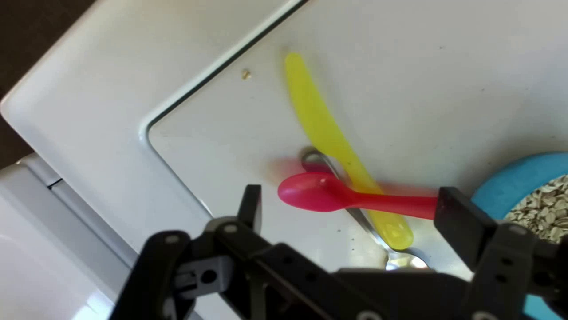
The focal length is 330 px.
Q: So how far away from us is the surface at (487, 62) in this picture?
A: about 0.208 m
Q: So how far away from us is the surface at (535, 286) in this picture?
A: about 0.114 m
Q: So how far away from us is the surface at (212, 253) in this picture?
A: about 0.111 m
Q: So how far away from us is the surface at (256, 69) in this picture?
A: about 0.230 m
